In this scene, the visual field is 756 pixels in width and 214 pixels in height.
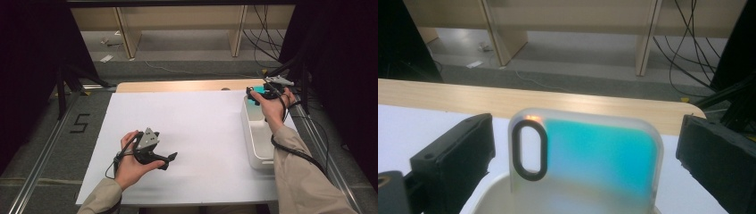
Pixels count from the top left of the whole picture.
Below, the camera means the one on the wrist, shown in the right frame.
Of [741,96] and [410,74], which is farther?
[410,74]

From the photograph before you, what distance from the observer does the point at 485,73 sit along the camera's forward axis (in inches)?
65.38

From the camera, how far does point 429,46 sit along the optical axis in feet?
7.049

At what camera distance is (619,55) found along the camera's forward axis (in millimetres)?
1838

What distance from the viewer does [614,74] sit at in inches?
62.50

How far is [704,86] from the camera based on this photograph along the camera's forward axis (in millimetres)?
1429

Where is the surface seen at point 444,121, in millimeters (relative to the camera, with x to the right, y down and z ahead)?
(-188, 22, 295)

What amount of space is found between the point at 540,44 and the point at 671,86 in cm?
133.7

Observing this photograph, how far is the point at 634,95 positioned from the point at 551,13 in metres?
0.835

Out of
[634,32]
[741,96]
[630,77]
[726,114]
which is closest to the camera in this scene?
[741,96]

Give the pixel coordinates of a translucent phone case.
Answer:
[588,156]

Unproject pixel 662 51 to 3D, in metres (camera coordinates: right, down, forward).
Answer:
(0.912, -0.524, 1.837)

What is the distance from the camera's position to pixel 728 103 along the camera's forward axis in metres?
1.307

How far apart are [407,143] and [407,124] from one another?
1.80 inches

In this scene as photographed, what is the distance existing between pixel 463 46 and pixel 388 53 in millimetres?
990

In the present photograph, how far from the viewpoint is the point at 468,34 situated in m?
2.365

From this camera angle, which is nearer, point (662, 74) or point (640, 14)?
point (640, 14)

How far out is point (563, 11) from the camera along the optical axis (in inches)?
53.05
